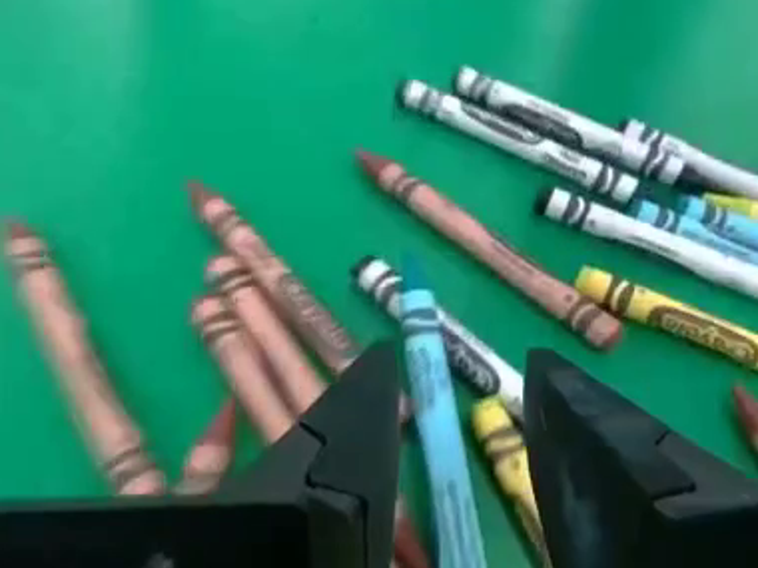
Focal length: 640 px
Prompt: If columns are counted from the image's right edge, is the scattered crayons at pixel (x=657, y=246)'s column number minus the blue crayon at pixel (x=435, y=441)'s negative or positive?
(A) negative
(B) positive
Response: A

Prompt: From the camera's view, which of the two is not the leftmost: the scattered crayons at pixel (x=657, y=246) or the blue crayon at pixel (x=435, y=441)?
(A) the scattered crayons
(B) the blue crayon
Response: A

